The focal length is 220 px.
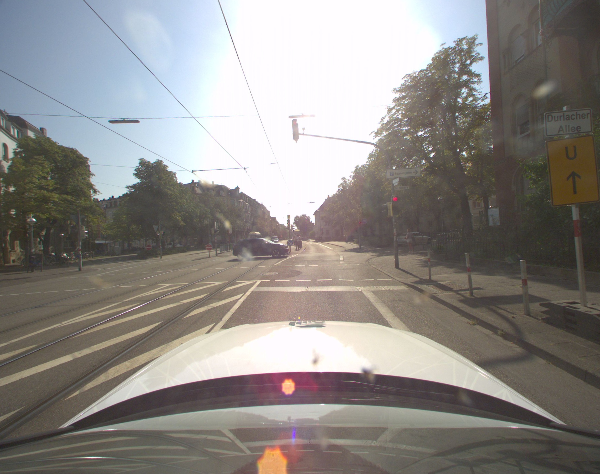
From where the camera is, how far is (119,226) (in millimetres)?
46342

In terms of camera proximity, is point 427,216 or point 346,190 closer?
point 346,190

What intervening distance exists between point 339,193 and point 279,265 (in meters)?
21.4

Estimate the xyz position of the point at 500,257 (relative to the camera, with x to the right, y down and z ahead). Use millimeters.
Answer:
(6602, 712, 7566)

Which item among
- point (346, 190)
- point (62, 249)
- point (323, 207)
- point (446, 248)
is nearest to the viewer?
point (446, 248)

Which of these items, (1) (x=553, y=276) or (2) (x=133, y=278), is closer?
(1) (x=553, y=276)

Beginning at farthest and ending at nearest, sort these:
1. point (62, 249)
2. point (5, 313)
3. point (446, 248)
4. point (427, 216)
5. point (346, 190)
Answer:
1. point (427, 216)
2. point (62, 249)
3. point (346, 190)
4. point (446, 248)
5. point (5, 313)

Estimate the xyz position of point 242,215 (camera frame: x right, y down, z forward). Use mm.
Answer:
(-15422, -5044, 55794)

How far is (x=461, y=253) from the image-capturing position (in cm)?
909

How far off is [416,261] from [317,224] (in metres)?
68.0

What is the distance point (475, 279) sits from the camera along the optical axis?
20.3 ft

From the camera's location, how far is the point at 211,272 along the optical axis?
1052 centimetres

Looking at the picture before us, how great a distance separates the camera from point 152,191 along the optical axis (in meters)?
31.6

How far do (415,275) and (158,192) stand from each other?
34.0m

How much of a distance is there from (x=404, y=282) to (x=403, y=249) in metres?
13.9

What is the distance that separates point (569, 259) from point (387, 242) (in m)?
21.5

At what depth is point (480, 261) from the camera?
26.3 feet

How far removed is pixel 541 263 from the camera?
20.0ft

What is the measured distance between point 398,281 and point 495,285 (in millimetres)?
2416

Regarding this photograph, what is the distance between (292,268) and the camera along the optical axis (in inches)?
412

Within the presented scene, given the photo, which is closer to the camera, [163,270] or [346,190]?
[163,270]

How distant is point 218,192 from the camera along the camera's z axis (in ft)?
239

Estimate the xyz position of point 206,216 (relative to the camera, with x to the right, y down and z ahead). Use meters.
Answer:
(-18.12, -3.45, 41.45)
